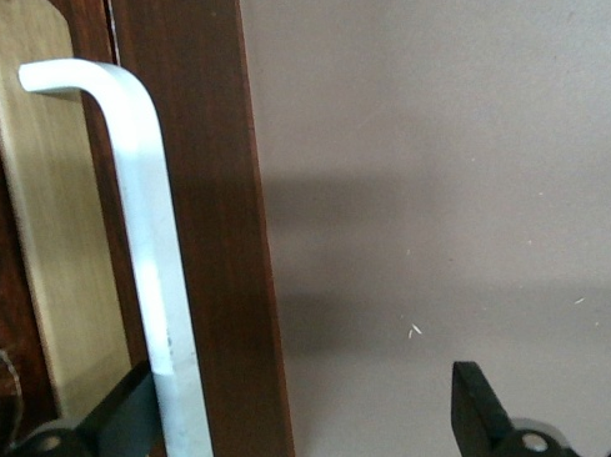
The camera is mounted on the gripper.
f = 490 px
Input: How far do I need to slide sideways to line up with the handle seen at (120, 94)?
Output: 0.05 meters left
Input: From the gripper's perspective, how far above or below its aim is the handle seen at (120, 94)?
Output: 0.09 meters up
